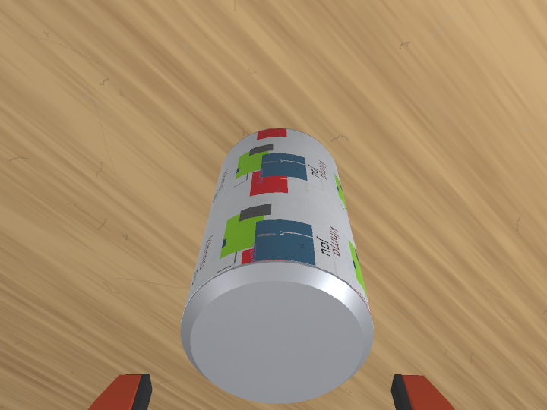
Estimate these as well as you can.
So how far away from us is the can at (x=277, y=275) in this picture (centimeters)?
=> 14.1 cm
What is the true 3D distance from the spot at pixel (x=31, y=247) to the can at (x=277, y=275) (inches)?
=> 8.3 in
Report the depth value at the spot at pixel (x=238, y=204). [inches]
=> 7.1 in
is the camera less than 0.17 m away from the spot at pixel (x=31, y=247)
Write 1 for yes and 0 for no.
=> 0
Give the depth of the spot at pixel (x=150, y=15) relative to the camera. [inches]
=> 8.6 in
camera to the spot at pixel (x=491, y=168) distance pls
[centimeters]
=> 25.4 cm
